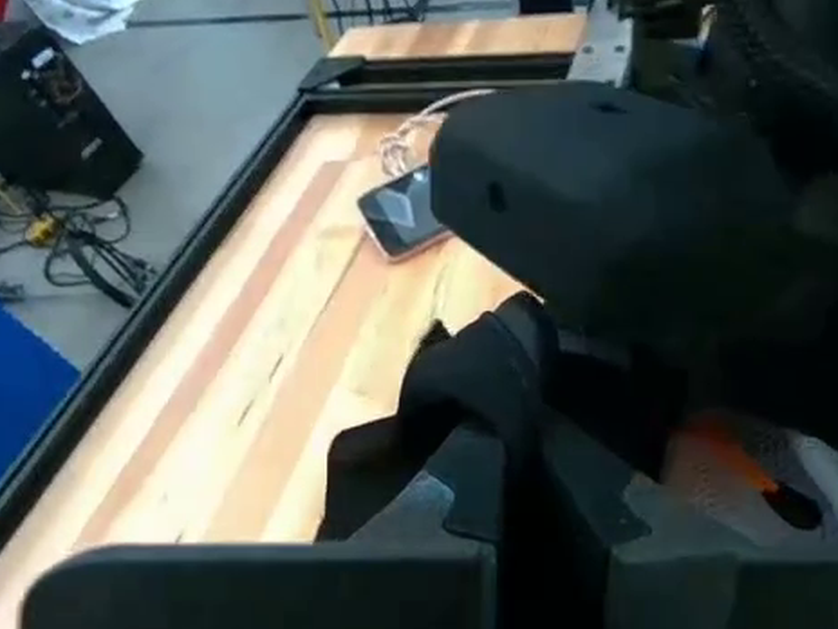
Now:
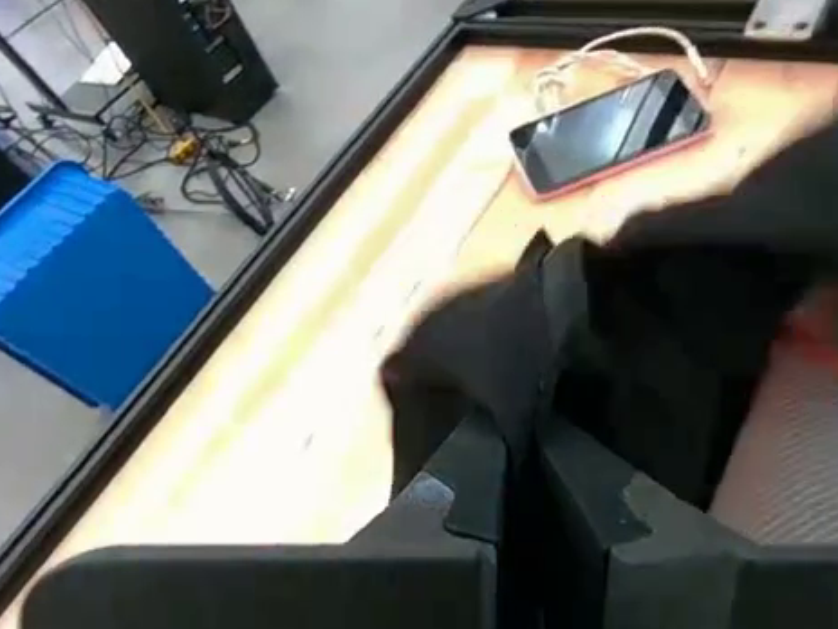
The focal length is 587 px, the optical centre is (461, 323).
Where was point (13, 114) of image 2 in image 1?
out of view
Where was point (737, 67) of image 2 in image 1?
hidden
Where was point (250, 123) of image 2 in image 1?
[116, 197]
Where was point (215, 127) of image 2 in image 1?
[78, 204]
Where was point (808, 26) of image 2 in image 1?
[615, 82]
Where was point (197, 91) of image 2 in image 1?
[53, 168]
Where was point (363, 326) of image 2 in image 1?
[229, 406]
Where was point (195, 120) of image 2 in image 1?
[54, 198]
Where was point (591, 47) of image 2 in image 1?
[428, 112]
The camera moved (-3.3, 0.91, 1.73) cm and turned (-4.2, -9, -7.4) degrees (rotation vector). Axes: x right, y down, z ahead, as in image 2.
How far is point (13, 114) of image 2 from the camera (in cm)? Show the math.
Match in image 1: out of view, so can't triangulate
Depth: about 238.6 cm
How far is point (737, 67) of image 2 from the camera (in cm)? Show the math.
Match in image 1: hidden, so can't triangulate
Depth: about 49.3 cm
